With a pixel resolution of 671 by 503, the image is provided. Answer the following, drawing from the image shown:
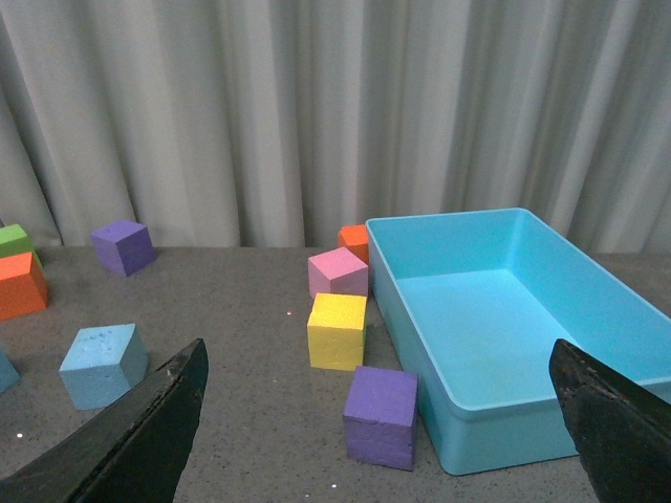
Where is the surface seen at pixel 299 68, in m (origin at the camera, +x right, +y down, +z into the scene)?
(-0.054, -0.273, 0.604)

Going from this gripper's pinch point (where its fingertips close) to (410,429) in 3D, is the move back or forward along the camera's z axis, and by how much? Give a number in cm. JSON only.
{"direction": "forward", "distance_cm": 23.4}

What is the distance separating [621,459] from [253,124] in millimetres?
621

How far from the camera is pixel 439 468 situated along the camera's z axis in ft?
1.199

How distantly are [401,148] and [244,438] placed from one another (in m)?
0.492

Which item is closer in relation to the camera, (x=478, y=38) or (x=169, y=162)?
(x=478, y=38)

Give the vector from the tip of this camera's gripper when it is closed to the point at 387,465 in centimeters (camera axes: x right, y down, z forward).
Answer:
(3.7, 16.2, 26.5)

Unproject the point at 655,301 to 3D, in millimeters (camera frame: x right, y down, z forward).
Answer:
(442, 62, 572)

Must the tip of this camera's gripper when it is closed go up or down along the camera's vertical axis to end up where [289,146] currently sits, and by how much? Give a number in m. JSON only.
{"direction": "up", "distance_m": 0.190}

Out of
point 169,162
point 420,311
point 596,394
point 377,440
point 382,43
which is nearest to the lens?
point 596,394

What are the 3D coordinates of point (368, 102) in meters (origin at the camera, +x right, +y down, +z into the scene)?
(0.047, -0.227, 0.611)

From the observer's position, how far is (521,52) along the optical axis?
0.578 m

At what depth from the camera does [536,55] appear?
0.561 meters

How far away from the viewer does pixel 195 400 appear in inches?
3.61

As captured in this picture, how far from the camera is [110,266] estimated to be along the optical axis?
0.651 meters

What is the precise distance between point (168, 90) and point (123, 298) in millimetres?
298

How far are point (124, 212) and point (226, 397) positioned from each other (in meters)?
0.411

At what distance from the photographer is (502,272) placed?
2.082ft

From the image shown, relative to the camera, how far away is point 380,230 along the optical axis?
1.907 ft

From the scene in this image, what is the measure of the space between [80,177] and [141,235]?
5.08 inches

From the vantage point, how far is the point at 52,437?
15.63 inches

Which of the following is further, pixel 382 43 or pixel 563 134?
pixel 563 134

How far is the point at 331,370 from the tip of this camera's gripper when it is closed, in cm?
38.2

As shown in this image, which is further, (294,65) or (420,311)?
(294,65)

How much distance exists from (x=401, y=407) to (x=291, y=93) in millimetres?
457

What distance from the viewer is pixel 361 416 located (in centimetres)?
34.3

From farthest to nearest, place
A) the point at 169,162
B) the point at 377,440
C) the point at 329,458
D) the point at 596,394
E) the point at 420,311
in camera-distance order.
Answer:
the point at 169,162 > the point at 420,311 > the point at 329,458 > the point at 377,440 > the point at 596,394
